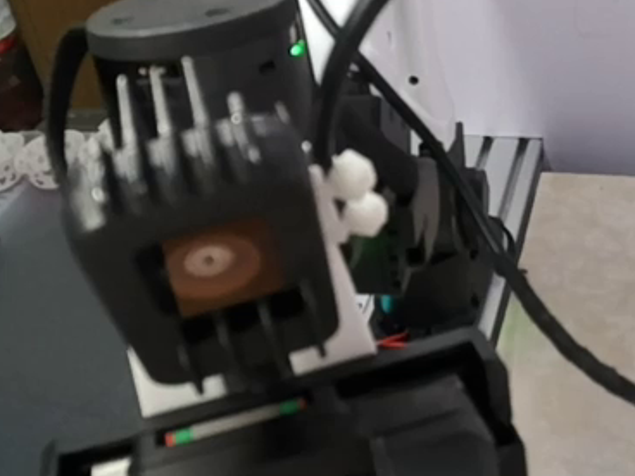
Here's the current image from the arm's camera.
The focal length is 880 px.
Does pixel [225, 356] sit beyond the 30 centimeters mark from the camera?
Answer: no
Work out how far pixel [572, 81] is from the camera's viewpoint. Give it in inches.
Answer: 27.2 inches, roughly.
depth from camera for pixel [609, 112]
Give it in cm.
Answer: Maybe 69.5 centimeters.
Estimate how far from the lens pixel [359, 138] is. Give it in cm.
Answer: Estimated at 29.1 centimeters.
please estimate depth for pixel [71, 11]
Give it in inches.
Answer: Depth: 58.6 inches.
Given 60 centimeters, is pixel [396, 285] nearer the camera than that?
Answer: yes
